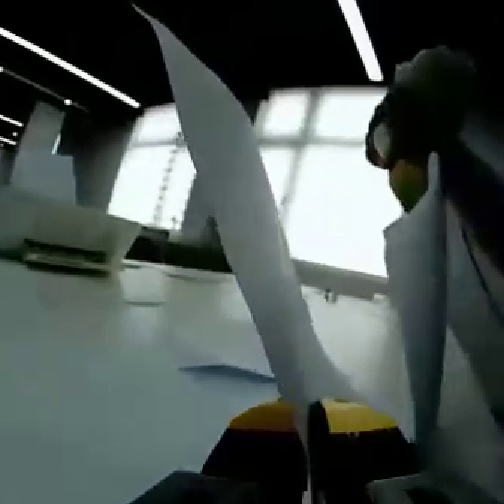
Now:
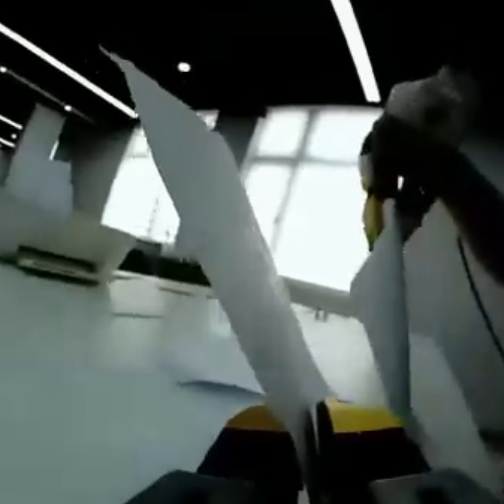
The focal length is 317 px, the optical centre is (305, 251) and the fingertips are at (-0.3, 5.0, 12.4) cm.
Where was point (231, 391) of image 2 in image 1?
[242, 376]
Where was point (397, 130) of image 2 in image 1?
[409, 101]
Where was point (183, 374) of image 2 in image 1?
[196, 359]
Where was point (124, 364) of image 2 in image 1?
[136, 355]
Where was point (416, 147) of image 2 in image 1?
[431, 116]
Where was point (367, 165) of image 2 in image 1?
[382, 135]
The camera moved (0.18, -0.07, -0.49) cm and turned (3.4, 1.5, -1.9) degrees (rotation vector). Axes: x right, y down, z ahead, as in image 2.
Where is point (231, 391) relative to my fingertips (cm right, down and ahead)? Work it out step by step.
Match in image 1: (242, 376)
Lens distortion: too large to triangulate
Depth by eye ≈ 31.5 cm
Right of the camera ≈ -8.2 cm
Down from the camera ≈ 15.2 cm
From the fingertips = (right, down, depth) − fingertips = (-8.2, 15.2, 31.5) − (-0.3, 5.0, 12.4) = (-7.9, 10.2, 19.1) cm
If I closed now, would that point be between the fingertips? no
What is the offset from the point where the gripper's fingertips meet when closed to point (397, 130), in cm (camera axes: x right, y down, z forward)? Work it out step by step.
Match in image 1: (409, 101)
Lens distortion: too large to triangulate
Depth by eye ≈ 26.3 cm
Right of the camera ≈ 8.3 cm
Down from the camera ≈ -10.9 cm
From the fingertips = (right, down, depth) − fingertips = (8.3, -10.9, 26.3) − (-0.3, 5.0, 12.4) = (8.6, -15.9, 13.9) cm
If I closed now, would that point be between the fingertips? no
